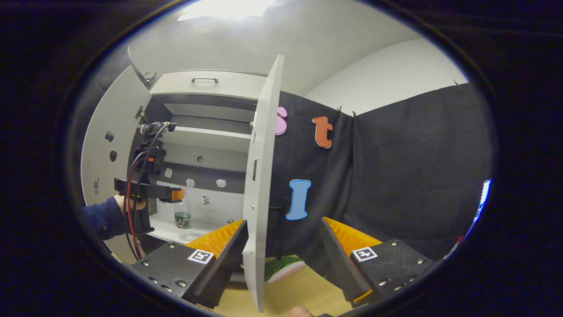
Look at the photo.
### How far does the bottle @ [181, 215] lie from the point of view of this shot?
325 mm or so.

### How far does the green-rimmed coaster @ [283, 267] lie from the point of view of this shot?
551 mm or so.

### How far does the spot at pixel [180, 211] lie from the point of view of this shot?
327 mm or so.

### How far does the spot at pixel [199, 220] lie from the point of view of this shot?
610 mm or so.

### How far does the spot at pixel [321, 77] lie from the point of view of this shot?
1731 mm or so.

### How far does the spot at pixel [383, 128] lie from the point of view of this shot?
832 mm or so.

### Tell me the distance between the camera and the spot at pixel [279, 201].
Somewhere near 843 mm.

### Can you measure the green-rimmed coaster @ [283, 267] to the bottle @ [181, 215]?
About 591 mm.

